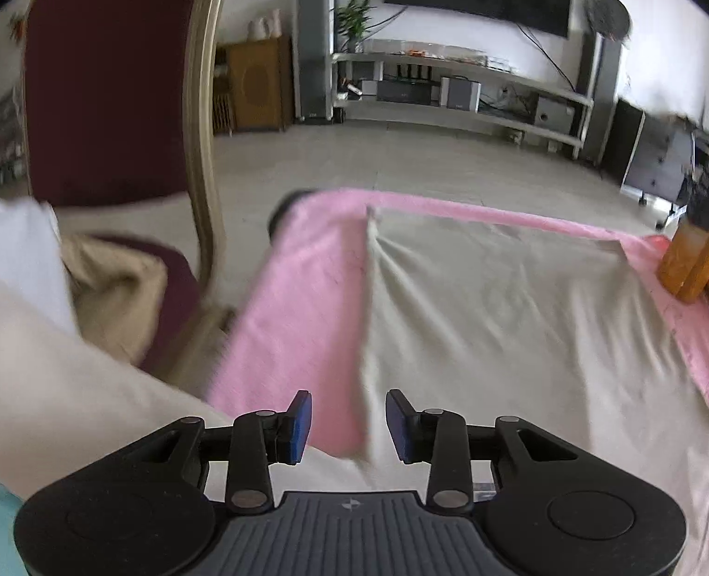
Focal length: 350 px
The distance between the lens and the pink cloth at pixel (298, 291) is 34.7 centimeters.
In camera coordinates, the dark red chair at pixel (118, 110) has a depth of 28.2 centimeters.
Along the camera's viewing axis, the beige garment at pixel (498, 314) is 32.6 centimeters out.
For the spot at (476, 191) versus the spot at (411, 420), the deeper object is the spot at (476, 191).
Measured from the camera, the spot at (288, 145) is 180.0 centimeters away.
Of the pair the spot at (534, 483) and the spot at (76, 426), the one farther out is the spot at (76, 426).
